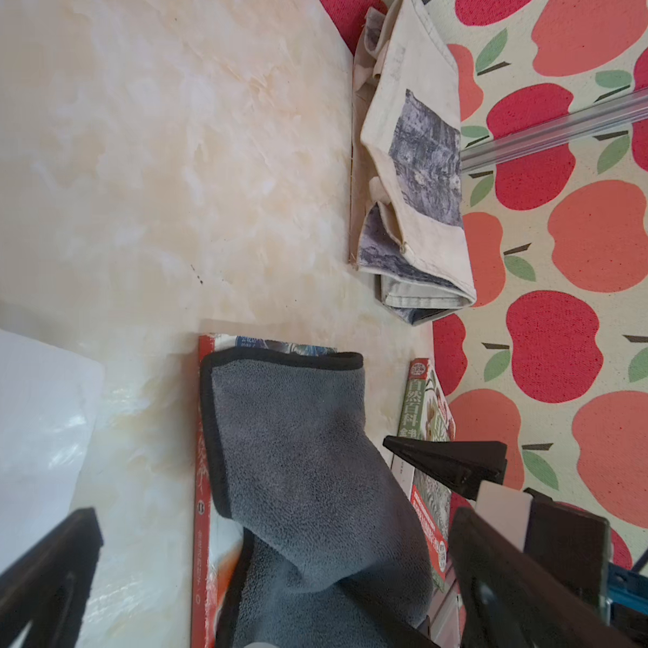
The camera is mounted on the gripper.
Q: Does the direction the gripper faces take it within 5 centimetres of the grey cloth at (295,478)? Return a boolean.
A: False
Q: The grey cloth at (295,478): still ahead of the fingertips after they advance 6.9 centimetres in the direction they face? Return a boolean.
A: True
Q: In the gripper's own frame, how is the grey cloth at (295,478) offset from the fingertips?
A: Right by 1.2 centimetres, down by 9.1 centimetres and forward by 9.2 centimetres
